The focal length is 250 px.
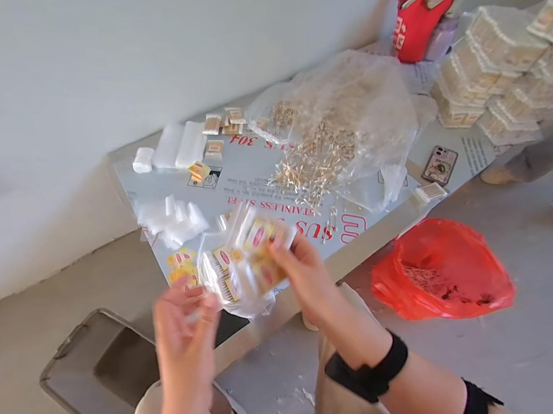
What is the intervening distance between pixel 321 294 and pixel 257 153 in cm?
66.5

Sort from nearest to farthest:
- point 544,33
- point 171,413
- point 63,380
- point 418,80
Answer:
1. point 171,413
2. point 544,33
3. point 63,380
4. point 418,80

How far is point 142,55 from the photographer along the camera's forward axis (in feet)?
2.566

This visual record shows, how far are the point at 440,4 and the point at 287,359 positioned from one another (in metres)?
1.498

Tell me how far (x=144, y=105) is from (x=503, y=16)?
1187 millimetres

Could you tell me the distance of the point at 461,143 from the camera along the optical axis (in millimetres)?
872

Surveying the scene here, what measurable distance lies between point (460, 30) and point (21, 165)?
1.692m

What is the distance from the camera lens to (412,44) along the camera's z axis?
1.079m

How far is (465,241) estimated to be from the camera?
2.736 feet

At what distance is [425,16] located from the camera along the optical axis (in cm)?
99.7

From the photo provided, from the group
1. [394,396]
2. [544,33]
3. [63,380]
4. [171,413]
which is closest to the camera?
[171,413]

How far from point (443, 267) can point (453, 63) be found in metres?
0.764

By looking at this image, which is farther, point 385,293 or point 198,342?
point 385,293

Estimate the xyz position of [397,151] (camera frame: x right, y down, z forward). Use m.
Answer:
(0.377, -0.175, 0.765)

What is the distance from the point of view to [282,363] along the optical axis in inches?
35.81

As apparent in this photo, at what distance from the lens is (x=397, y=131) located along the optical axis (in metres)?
0.766

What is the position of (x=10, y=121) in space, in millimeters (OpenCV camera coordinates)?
(-732, -235, 674)

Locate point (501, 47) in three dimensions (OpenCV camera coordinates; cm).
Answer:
(61.9, -44.1, 67.6)

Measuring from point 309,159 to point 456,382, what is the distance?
647mm

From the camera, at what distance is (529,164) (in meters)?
1.225

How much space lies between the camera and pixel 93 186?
0.942 metres

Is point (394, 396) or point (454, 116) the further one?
point (454, 116)

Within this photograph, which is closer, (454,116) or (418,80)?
(454,116)
